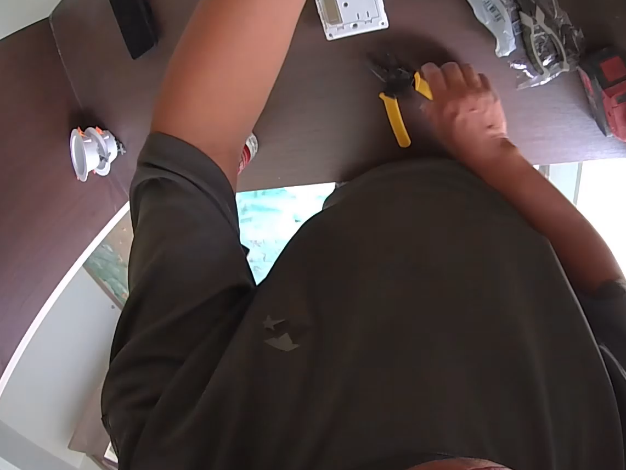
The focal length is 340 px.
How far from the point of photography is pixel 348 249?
280 millimetres

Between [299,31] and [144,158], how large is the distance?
1.065 feet

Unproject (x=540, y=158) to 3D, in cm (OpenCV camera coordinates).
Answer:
(34.0, -11.0, 41.3)

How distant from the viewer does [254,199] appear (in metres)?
1.83

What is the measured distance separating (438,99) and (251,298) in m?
0.29

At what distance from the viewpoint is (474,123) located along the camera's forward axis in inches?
12.89

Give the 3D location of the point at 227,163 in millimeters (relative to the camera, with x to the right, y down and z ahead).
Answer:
(-66, -52, 247)

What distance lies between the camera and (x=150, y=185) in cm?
21.9

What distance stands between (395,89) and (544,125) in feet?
0.75

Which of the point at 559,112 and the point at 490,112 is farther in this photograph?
the point at 559,112

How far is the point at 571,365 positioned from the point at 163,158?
324 mm

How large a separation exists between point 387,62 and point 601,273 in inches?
14.82

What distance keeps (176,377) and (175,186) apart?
0.398ft

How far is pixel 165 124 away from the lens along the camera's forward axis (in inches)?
8.46

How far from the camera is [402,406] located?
17.6 centimetres

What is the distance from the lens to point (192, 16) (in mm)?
189

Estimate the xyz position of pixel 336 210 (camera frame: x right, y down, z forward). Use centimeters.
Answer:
(2.4, -2.5, 35.1)

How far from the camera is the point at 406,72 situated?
40.0 cm

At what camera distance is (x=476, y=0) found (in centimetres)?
29.4
